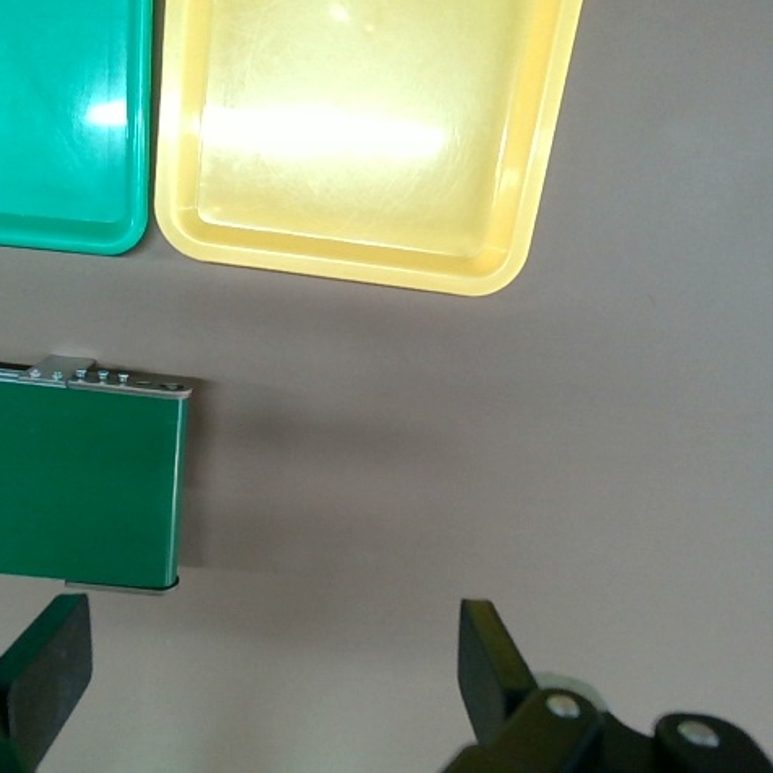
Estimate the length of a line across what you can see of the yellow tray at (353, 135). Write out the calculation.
Actual span ~ 26.5 cm
Opposite edges: (159, 124), (548, 145)
Span in pixels = sqrt((548 - 159)**2 + (145 - 124)**2) = 390 px
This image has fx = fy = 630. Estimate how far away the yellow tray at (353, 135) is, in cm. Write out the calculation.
Depth = focal length * actual span / span in pixels = 630 * 26.5 / 390 = 42.8 cm
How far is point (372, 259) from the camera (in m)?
0.458
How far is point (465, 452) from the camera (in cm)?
51.7
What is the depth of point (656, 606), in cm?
56.3
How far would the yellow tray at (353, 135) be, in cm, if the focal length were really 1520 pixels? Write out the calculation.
Depth = focal length * actual span / span in pixels = 1520 * 26.5 / 390 = 103.3 cm
